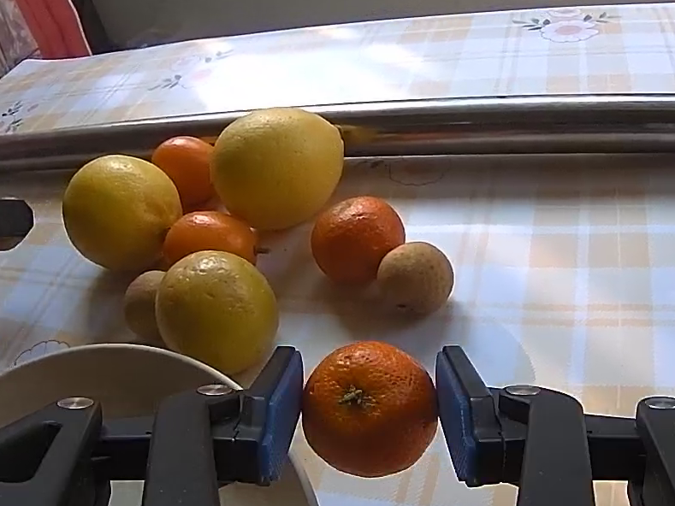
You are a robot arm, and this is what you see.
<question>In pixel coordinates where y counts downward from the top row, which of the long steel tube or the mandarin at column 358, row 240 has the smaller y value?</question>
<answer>The long steel tube.</answer>
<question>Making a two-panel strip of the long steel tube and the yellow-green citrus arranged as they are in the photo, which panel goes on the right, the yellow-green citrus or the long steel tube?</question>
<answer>The long steel tube.</answer>
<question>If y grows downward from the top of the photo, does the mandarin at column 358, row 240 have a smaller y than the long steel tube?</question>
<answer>No.</answer>
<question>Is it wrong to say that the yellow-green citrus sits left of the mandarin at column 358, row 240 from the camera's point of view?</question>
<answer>No.</answer>
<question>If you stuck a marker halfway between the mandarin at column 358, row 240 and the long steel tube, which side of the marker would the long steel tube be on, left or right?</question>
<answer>Right.</answer>
